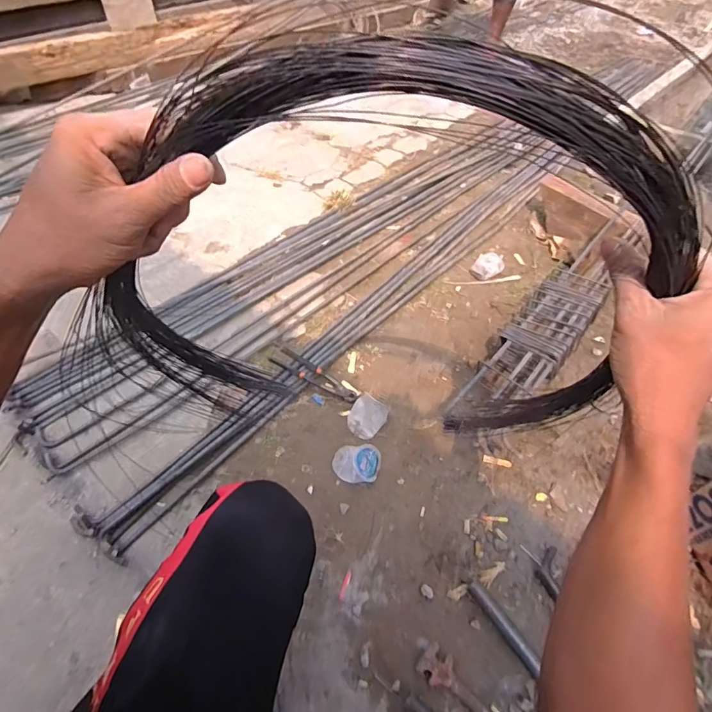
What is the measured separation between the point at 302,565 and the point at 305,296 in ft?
2.770

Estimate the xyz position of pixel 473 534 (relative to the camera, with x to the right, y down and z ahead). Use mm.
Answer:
(226, 343, 832)

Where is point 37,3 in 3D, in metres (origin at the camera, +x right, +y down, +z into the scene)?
(-1.363, -1.509, 1.851)

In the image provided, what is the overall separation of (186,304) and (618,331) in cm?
105.1

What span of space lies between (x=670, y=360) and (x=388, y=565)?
0.653 m

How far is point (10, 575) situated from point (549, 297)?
1247mm

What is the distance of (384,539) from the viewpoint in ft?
2.696

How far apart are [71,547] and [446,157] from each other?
5.579 feet

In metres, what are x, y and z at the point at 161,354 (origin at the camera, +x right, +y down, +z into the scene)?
(-0.211, -0.002, 0.467)

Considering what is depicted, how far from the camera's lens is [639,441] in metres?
0.293

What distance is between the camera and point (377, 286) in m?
1.235

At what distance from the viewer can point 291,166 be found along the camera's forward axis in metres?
1.660

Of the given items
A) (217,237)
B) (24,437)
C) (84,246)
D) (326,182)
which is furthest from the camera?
(326,182)

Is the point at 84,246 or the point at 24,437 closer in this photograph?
the point at 84,246

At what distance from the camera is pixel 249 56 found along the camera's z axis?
2083 millimetres

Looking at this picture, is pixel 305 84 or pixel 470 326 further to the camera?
pixel 305 84

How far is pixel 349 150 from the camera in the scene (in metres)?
1.746

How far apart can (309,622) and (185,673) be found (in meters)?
0.385

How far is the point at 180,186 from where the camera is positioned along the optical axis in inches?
9.58

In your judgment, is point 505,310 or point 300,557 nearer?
point 300,557

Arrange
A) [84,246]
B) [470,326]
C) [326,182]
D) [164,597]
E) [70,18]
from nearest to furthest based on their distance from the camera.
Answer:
[84,246]
[164,597]
[470,326]
[326,182]
[70,18]

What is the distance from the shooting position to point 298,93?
6.798ft

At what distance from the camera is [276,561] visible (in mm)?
434
